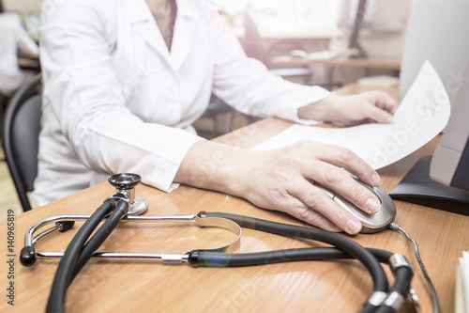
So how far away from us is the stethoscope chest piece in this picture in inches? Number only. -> 17
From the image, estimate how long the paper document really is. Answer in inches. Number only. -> 11
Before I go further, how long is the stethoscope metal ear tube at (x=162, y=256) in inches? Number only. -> 8
